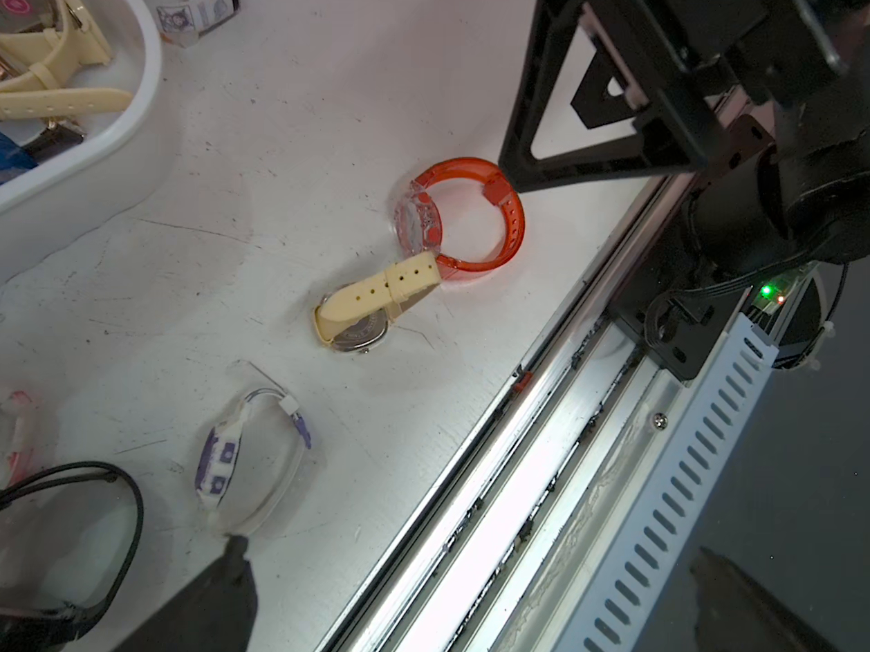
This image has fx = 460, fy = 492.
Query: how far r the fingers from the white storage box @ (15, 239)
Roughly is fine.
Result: about 217 mm
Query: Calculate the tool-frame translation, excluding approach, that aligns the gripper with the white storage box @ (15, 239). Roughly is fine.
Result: left 181 mm, up 31 mm
